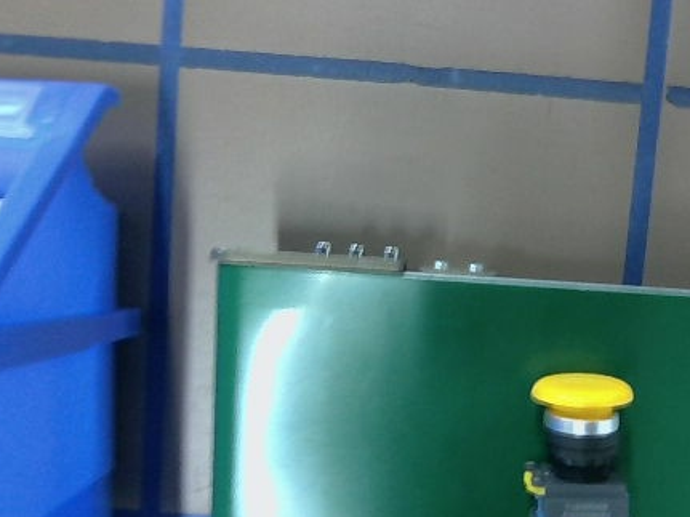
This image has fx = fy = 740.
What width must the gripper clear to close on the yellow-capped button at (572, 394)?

I'd say 0.019 m.

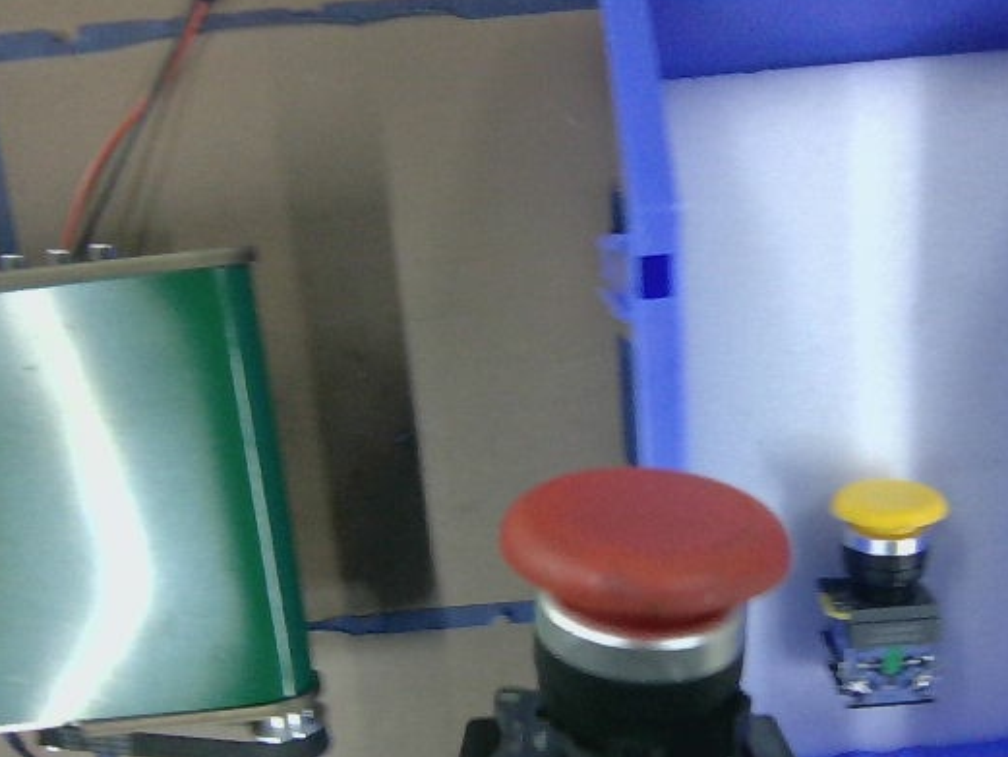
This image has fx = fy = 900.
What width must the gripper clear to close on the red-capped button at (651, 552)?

I'd say 0.043 m.

